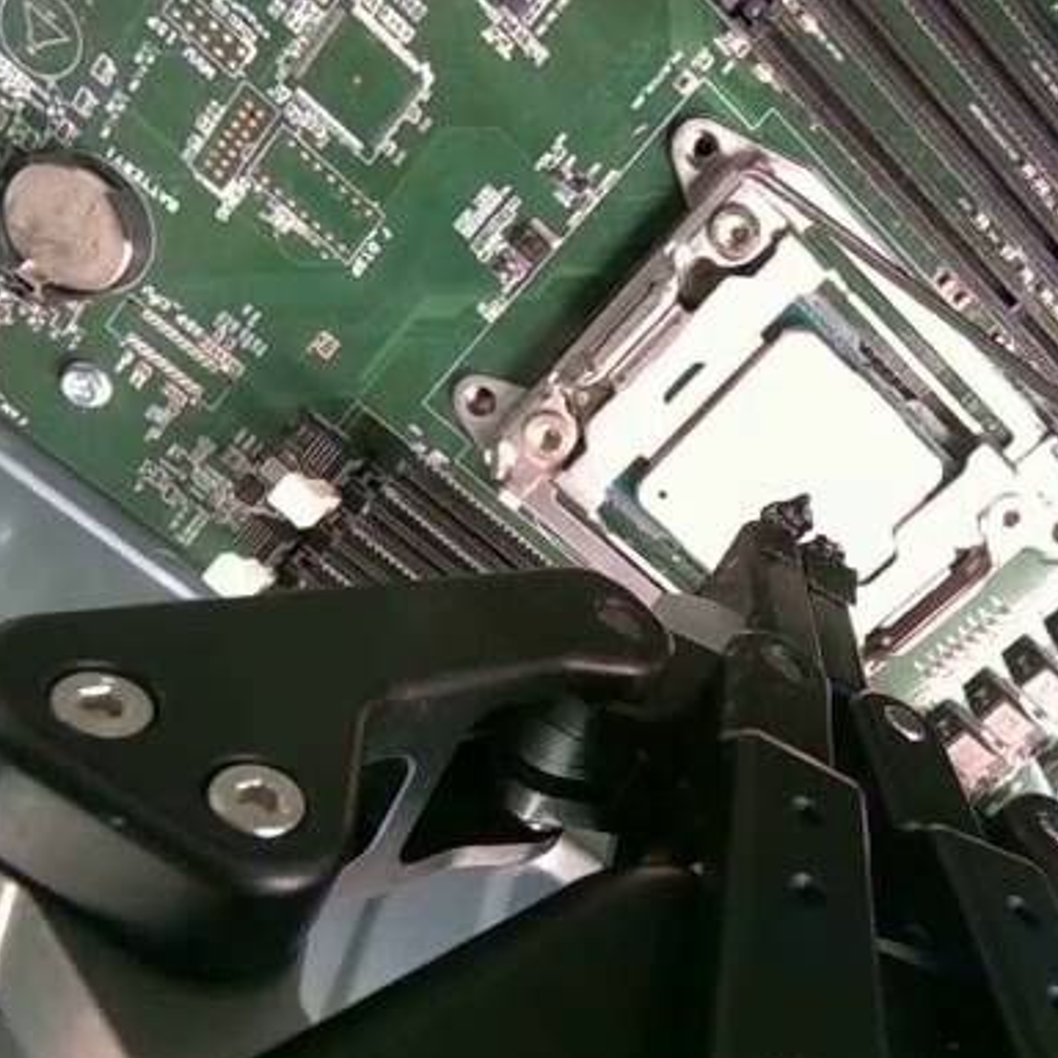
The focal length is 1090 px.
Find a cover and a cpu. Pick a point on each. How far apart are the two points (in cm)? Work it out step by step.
Cover: at (640, 320), depth ≈ 17.8 cm
Cpu: at (778, 436), depth ≈ 18.6 cm
Offset in the image plane ≈ 2.9 cm
Depth offset = 18.6 - 17.8 = 0.8 cm
Total distance = √(offset in the image plane² + depth offset²) = √(2.9² + 0.8²) = 3.0 cm
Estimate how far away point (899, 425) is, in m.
0.18
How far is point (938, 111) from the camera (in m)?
0.17
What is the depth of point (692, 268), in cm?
17.6
